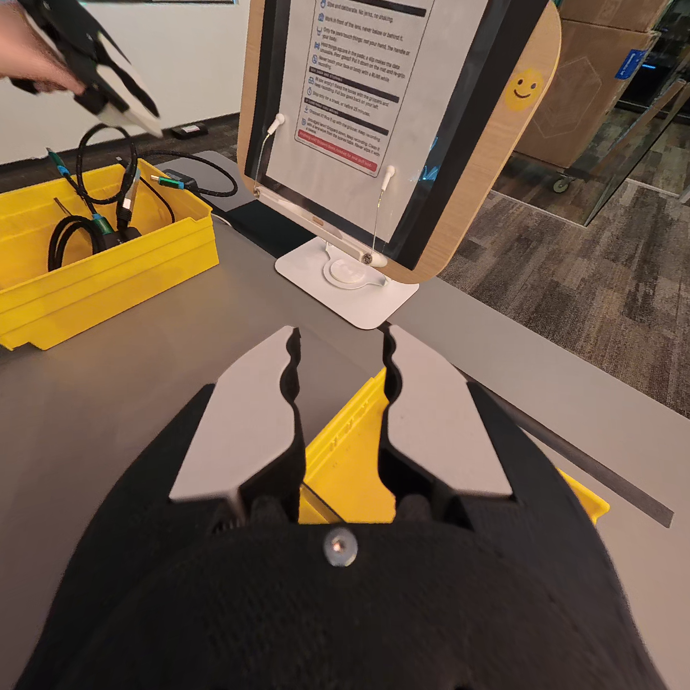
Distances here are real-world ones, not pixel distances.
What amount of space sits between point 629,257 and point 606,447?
7.680 feet

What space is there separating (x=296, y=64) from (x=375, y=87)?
0.355 ft

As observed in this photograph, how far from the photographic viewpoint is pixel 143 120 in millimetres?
388

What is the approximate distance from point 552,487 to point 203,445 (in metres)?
0.082

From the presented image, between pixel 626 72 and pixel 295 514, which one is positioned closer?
pixel 295 514

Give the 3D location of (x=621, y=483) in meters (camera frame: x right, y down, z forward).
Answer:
(0.327, 0.164, 0.343)

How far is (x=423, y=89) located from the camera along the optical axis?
0.259 metres

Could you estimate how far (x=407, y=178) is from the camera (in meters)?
0.293

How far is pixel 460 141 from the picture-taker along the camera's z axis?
0.846ft

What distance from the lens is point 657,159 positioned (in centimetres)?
316.5

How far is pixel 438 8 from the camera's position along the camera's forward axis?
0.232m

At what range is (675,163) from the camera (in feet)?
10.307

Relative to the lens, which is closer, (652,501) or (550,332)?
(652,501)

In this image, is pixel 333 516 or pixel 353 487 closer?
pixel 333 516

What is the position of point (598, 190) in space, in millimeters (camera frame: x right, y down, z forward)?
(2240, -1362, 2554)

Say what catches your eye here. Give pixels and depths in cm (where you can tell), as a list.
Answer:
- yellow bin (112, 268): 37.6 cm
- small black switch (123, 235)
- tablet stand (347, 295): 48.5 cm

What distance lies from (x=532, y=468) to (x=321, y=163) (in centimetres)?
37.2

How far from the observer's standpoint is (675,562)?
0.300m
